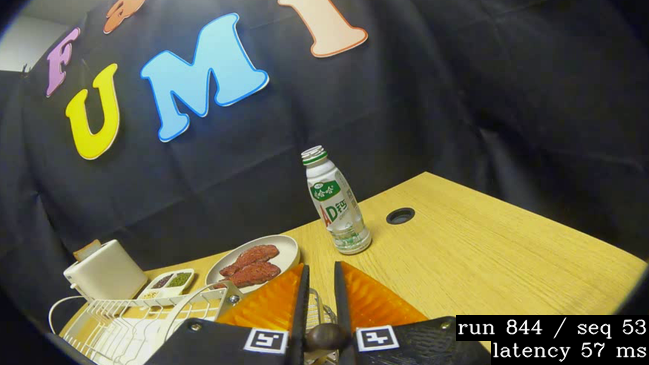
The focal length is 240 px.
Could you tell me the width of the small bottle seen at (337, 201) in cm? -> About 5.9 centimeters.
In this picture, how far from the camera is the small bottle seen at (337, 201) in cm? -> About 33.5 centimeters.
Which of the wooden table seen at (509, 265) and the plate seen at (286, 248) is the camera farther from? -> The plate.
